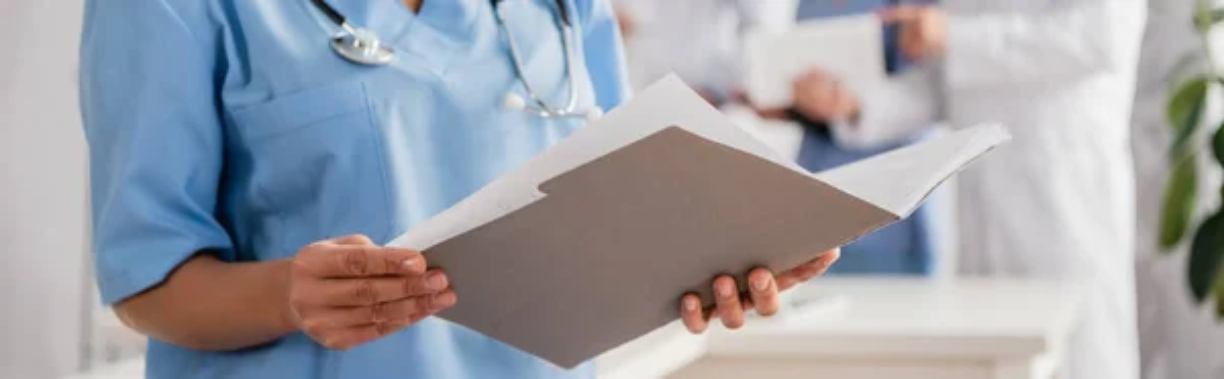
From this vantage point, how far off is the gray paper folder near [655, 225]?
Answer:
about 58 inches
